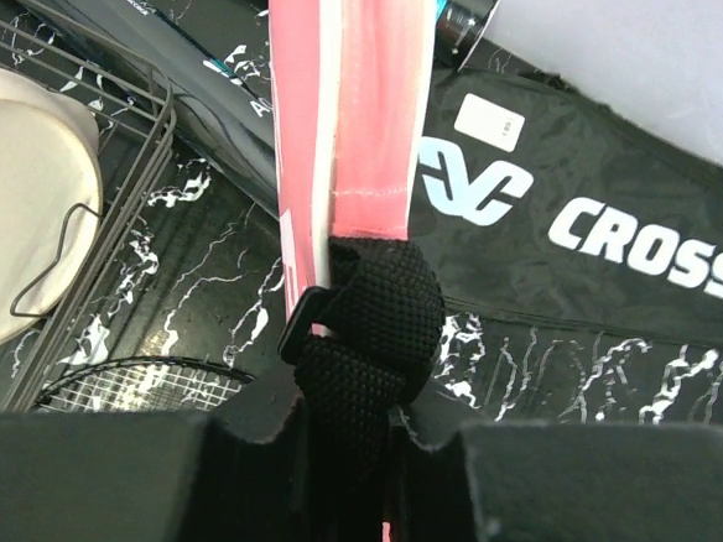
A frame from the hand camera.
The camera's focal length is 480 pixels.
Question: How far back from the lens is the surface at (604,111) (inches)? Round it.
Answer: Roughly 18 in from the viewpoint.

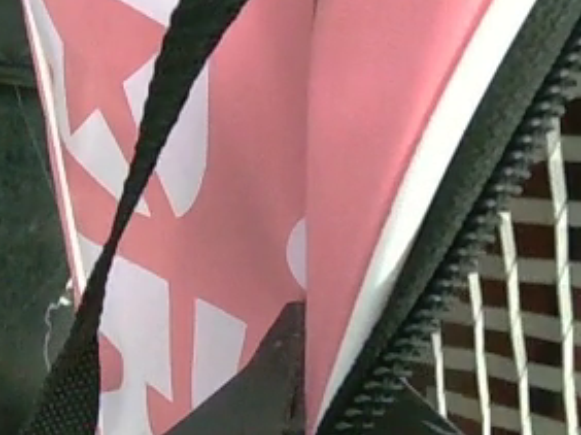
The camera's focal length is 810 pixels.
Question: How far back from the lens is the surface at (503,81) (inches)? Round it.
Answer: Roughly 3 in from the viewpoint.

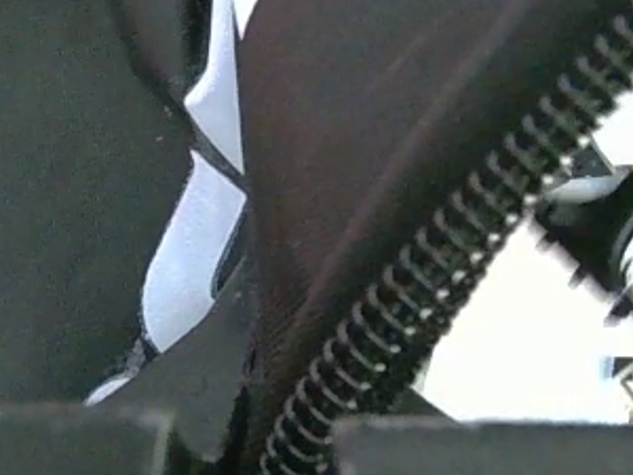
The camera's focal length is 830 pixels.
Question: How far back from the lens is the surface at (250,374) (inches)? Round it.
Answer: Roughly 4 in from the viewpoint.

